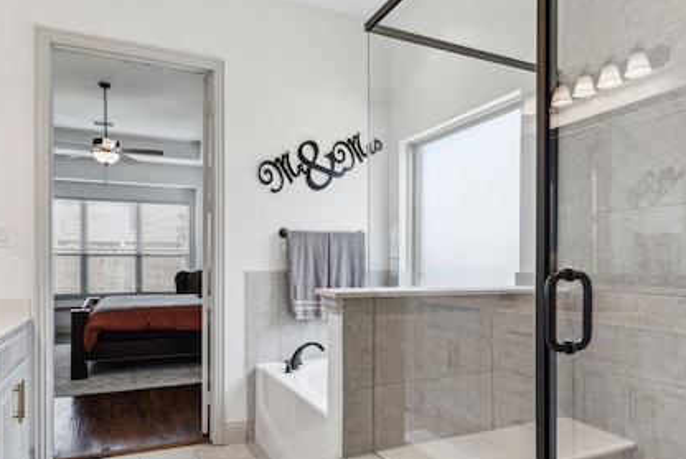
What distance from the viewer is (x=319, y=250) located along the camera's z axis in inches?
126

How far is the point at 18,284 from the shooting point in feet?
8.32

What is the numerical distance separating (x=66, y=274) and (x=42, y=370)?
4919 mm

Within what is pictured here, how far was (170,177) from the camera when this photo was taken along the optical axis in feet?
24.5

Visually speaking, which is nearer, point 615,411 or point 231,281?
point 615,411

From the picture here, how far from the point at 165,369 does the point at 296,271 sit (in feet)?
8.43

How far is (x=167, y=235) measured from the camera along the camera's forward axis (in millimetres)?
7555

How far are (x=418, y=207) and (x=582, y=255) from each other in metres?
0.81

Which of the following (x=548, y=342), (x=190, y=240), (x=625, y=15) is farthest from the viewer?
(x=190, y=240)

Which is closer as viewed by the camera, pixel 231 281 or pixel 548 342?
pixel 548 342

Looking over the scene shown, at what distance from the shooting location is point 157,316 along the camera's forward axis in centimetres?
470

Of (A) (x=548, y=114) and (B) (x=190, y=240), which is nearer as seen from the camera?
(A) (x=548, y=114)

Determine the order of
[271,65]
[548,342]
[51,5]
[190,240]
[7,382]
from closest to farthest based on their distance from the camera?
[548,342]
[7,382]
[51,5]
[271,65]
[190,240]

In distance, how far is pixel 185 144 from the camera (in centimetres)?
699

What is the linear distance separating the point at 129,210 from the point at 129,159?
1.98 m

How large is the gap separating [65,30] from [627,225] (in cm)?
288

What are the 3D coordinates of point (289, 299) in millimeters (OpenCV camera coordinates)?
(-345, 463, 3097)

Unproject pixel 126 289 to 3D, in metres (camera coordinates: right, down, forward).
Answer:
(-3.25, 0.93, 7.22)

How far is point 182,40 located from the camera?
3001mm

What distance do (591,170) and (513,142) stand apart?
0.80ft

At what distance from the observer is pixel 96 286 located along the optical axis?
707 cm

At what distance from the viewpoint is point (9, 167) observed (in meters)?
2.58

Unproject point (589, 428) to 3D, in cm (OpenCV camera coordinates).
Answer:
(76, 61, 142)
